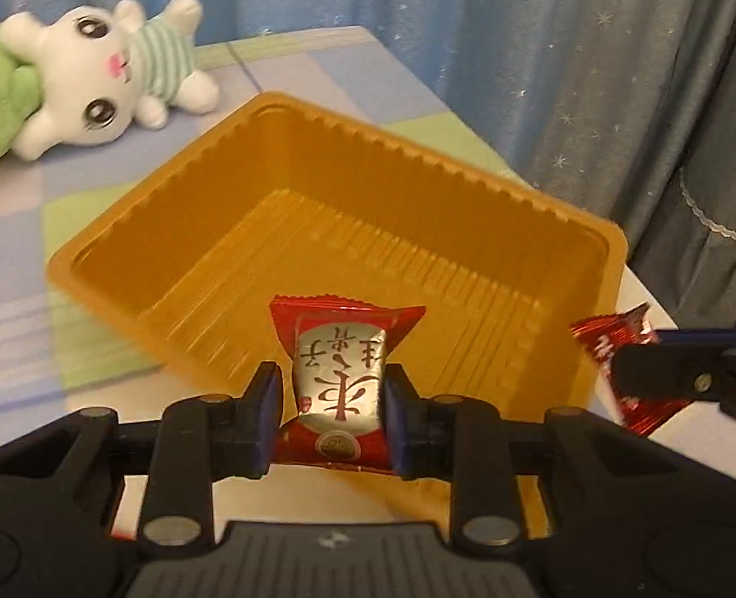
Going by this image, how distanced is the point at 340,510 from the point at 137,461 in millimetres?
190

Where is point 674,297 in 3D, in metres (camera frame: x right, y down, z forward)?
(0.789, 0.015, 1.246)

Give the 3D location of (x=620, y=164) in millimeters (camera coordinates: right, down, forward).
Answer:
(621, -313, 1201)

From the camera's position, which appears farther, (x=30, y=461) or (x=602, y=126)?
(x=602, y=126)

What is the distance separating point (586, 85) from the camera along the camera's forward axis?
1.085 metres

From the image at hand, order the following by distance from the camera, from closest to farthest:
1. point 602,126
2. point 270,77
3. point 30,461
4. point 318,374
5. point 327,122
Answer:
point 30,461, point 318,374, point 327,122, point 270,77, point 602,126

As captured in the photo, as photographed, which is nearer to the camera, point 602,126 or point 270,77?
point 270,77

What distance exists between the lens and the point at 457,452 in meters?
0.086

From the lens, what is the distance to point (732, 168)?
990 mm

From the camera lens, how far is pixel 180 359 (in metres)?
0.233

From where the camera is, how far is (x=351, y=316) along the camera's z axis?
0.158 meters

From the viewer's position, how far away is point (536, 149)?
1233mm

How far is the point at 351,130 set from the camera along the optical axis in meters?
0.353

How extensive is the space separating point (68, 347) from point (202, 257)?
0.108 m

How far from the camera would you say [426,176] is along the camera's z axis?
1.137 ft

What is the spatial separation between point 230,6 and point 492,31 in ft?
1.394

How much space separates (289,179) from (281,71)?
8.21 inches

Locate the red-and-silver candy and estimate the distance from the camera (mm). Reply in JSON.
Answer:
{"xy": [340, 380], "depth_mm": 146}
